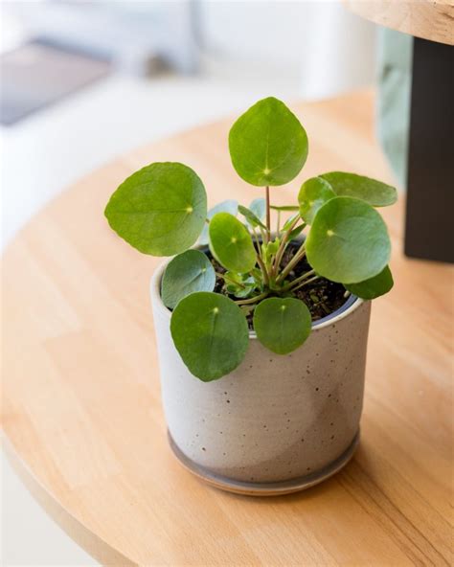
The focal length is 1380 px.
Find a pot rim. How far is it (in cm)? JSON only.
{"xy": [251, 333], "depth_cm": 81.5}
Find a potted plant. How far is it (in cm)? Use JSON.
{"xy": [261, 307], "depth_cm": 80.7}
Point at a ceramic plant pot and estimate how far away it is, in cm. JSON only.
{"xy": [268, 406], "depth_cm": 84.4}
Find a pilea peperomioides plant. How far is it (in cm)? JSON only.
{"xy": [252, 241], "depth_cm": 86.9}
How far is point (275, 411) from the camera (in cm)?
84.6
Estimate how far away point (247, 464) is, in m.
0.880
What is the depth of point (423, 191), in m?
1.139
